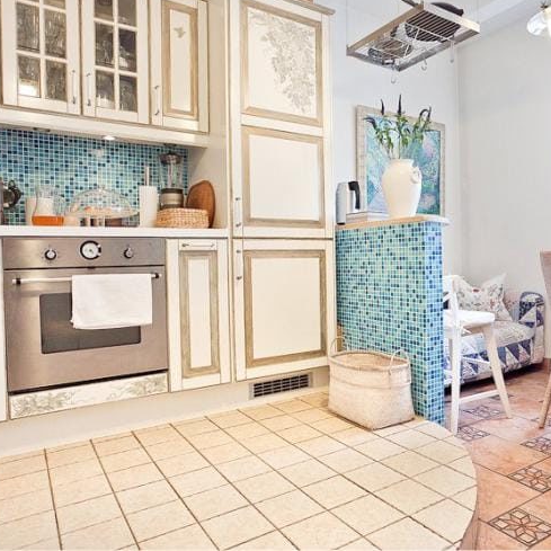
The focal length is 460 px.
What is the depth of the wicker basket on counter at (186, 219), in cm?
239.8
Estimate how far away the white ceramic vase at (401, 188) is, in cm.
244.7
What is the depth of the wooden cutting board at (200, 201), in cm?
262.3
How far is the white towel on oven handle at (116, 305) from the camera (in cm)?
206.6
